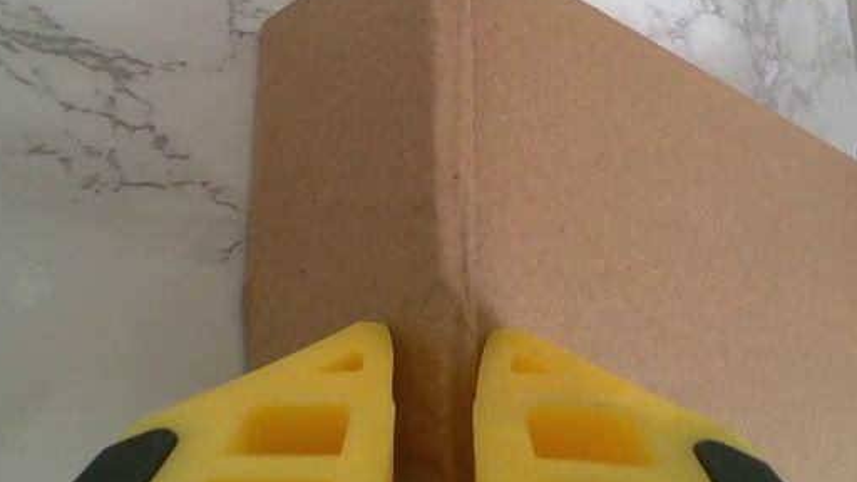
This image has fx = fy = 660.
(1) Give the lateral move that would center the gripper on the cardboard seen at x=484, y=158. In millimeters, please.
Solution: right: 7
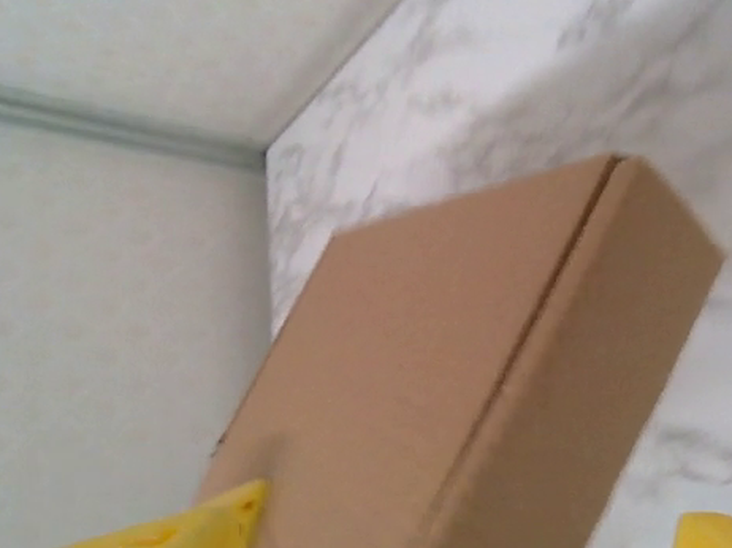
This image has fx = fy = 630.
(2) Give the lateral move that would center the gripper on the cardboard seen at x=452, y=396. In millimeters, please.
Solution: left: 2
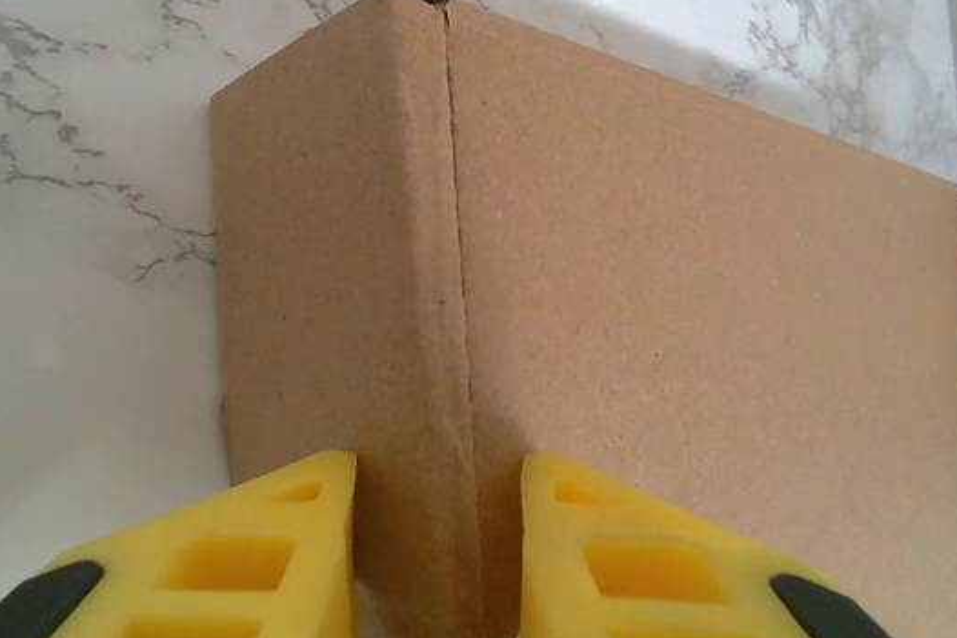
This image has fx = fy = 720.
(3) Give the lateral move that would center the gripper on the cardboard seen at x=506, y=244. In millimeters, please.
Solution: right: 9
